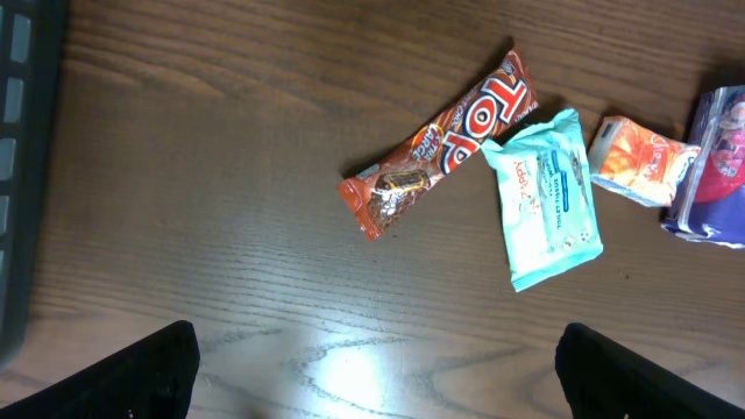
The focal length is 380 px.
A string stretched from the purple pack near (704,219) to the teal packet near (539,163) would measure 0.13 meters.
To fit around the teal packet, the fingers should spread 0.07 meters.
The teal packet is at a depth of 0.28 meters.
